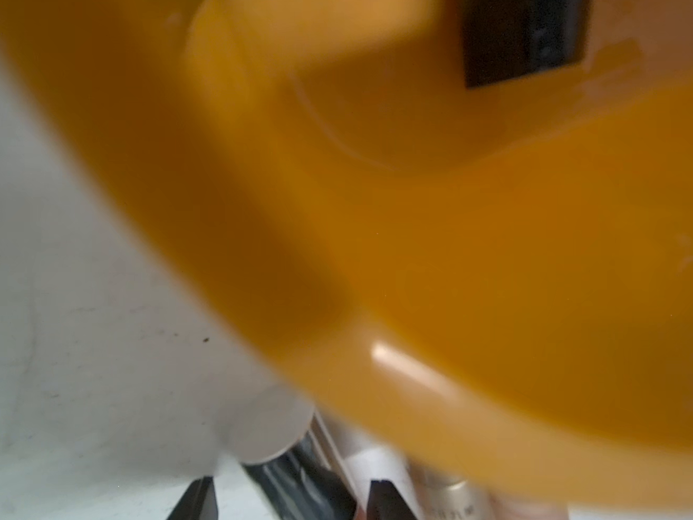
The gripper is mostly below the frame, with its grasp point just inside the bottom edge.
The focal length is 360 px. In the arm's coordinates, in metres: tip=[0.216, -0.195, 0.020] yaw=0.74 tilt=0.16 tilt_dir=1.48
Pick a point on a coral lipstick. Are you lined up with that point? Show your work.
Coral lipstick: pixel (319, 512)
Where the gripper would land: (305, 498)
Offset right in the picture ~ 0.002 m
Offset up in the picture ~ 0.009 m, ignoring height (the point only appears below the landing spot because of the viewpoint)
Picture right, in the arm's axes = (cos(yaw), sin(yaw)) = (cos(0.74), sin(0.74)) = (0.738, 0.674)
Picture up, in the arm's axes = (-sin(yaw), cos(yaw)) = (-0.674, 0.738)
Move = offset right * picture right + offset up * picture up = 0.002 * (0.738, 0.674) + 0.009 * (-0.674, 0.738) = (-0.005, 0.008) m
New position = tip + move = (0.216, -0.195) + (-0.005, 0.008) = (0.211, -0.187) m
Length of the move = sqrt((-0.005)**2 + 0.008**2) = 0.009 m
Lined up (within 0.02 m)? 0.009 < 0.02, so yes
